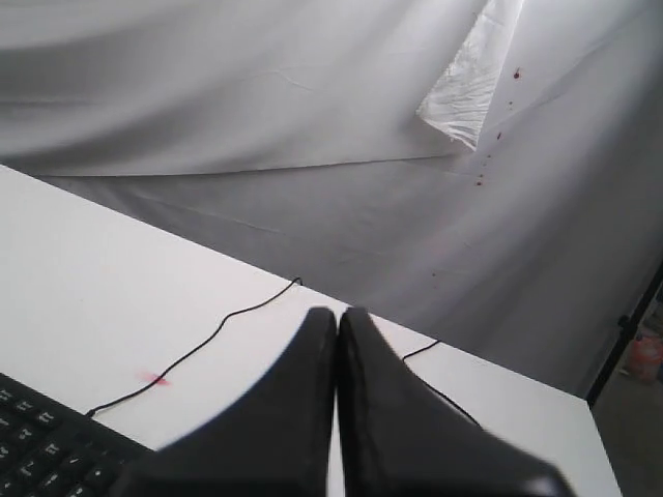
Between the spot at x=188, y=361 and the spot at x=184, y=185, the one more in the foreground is the spot at x=188, y=361.
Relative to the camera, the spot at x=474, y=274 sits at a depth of 1.27 m.
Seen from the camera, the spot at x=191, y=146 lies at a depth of 1.29 m.
